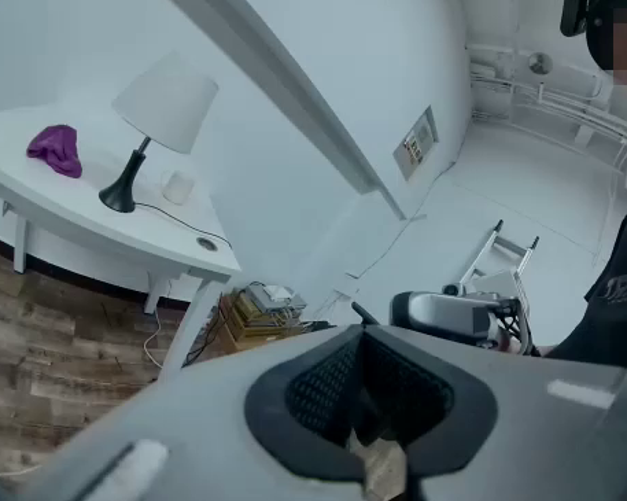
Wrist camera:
Prompt: How far is the cup seen at (x=179, y=188) from the point at (x=515, y=122)?
Response: approx. 2903 millimeters

Prompt: Straight-line distance, the point at (x=397, y=313) to the point at (x=534, y=280)?
Response: approx. 2061 millimeters

Prompt: Tell me the distance from the camera to the cup seen at (x=179, y=188).
Response: approx. 633 millimeters

Prompt: the point at (x=335, y=142) further from lens than the point at (x=340, y=63)
Response: yes

Prompt: Please compute the straight-line distance between the point at (x=335, y=142) and the point at (x=247, y=265).
Response: approx. 971 millimeters

Prompt: What depth does the camera see the point at (x=247, y=265) at?
Response: approx. 1374 millimeters

Prompt: How far is the point at (x=534, y=280) from me, looking through this camera?
Response: approx. 1150 millimeters

